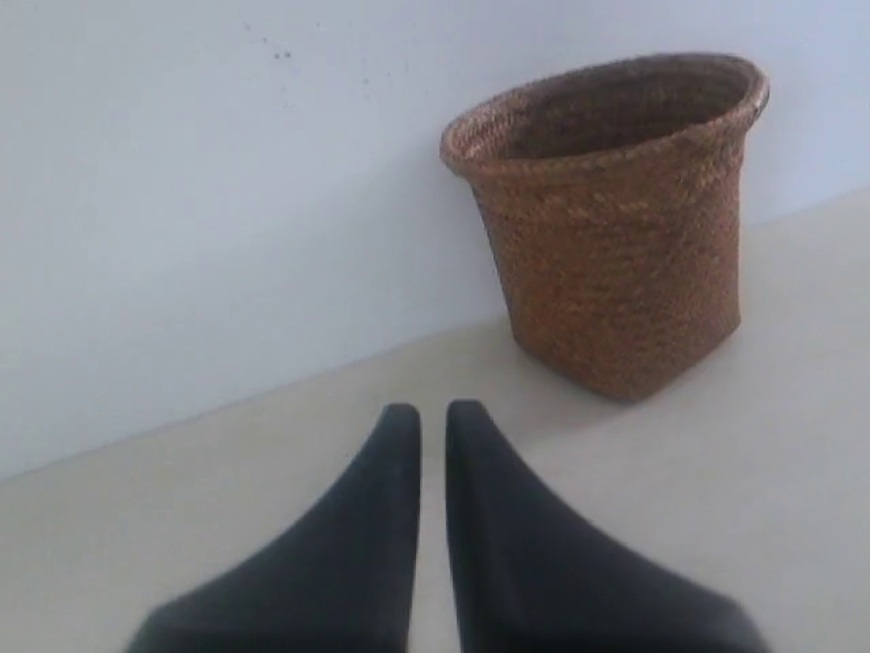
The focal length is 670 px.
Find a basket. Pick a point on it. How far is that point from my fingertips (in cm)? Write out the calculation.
Where the fingertips would meet: pixel (441, 474), depth ≈ 12.0 cm
Basket: pixel (612, 225), depth ≈ 48.5 cm
Ahead = object depth − fingertip depth = 48.5 − 12.0 = 36.5 cm
Right of the fingertips ≈ 12.9 cm
Down from the fingertips ≈ -8.3 cm
Total distance = √(ahead² + right² + down²) = √(36.5² + 12.9² + (-8.3)²) = 39.6 cm
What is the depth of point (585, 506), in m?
0.489
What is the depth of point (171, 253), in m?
0.638
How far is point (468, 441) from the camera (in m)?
0.093
